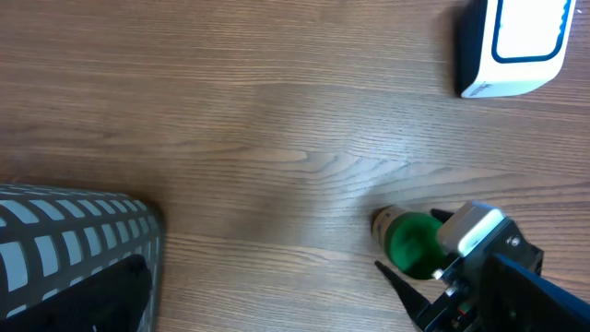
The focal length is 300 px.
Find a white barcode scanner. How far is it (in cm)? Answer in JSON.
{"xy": [513, 30], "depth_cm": 30.9}
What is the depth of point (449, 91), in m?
0.384
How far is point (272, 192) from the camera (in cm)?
38.9
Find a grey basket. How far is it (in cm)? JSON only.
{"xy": [72, 230], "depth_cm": 20.5}
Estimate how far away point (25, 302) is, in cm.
16.1
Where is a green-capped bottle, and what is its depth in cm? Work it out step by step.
Location: (404, 230)
Opposite edges: (401, 271), (415, 212)
Size in the image = sqrt((415 - 401)^2 + (271 - 212)^2) = 61 px
Physical size ≈ 6.0 cm
Depth = focal length * physical size / size in the image = 300 * 6.0 / 61 = 29.5 cm
